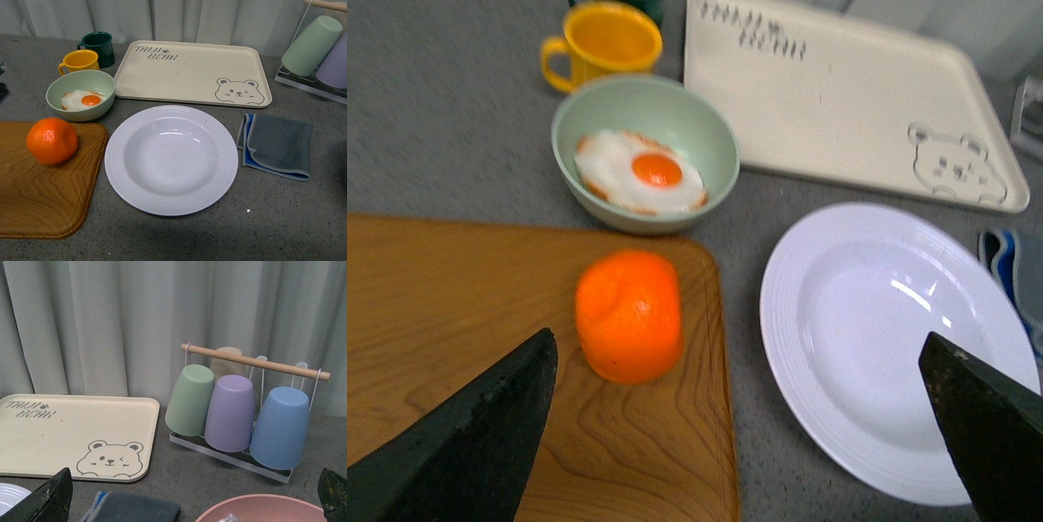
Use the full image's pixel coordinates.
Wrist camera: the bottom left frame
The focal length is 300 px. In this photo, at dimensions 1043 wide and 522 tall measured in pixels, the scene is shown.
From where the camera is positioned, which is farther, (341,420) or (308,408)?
(341,420)

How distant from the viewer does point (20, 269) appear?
56.9 centimetres

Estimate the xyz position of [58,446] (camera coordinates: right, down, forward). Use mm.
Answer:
(-221, 107, 565)

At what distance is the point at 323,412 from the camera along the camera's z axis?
72.1cm

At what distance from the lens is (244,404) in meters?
0.447

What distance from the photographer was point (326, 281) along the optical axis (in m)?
0.566

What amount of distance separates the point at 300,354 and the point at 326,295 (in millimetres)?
121

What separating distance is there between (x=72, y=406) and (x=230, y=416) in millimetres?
407

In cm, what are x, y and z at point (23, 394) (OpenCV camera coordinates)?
(-37.3, 0.7, 73.3)

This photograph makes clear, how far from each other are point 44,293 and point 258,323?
43.8 centimetres

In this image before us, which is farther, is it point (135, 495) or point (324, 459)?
point (324, 459)

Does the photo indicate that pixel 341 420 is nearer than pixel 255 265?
No

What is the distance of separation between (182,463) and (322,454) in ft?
0.871

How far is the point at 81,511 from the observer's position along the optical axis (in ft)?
1.413

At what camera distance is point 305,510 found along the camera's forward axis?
0.325m

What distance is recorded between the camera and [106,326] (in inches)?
24.77

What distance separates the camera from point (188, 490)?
0.473 metres
